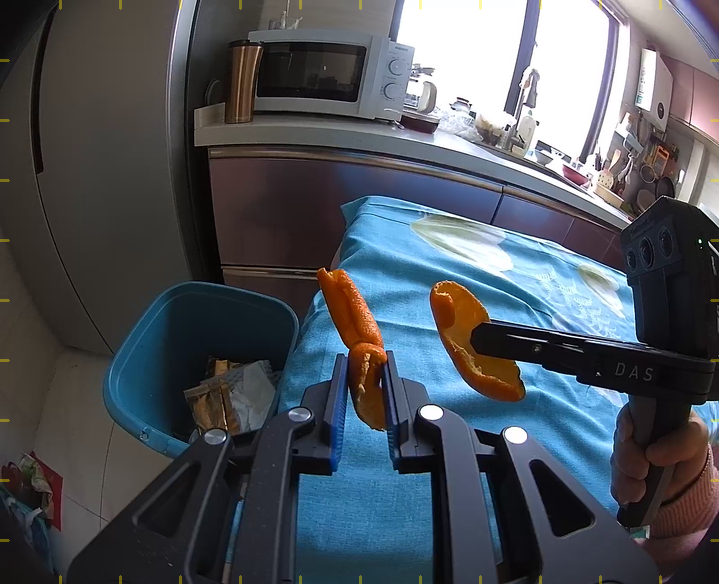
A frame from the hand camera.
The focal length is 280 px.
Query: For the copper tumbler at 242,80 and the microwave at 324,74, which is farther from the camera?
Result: The microwave.
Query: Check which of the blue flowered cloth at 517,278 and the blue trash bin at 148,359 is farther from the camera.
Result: The blue flowered cloth.
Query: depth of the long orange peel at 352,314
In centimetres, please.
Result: 14.0 centimeters.
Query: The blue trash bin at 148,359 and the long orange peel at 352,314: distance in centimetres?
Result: 27.3 centimeters.
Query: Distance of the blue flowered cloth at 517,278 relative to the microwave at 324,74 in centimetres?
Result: 65.5 centimeters.
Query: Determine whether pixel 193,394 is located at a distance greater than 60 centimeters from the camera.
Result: No.
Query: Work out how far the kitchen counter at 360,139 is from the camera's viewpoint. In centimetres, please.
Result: 51.4 centimeters.
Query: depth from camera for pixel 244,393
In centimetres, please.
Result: 29.0 centimeters.
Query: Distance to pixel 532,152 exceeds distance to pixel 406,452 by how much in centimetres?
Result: 99.0 centimeters.
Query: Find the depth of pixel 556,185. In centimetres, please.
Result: 62.0 centimeters.
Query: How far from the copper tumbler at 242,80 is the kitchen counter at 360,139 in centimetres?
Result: 30.0 centimeters.
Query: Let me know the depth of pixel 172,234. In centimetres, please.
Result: 49.4 centimeters.
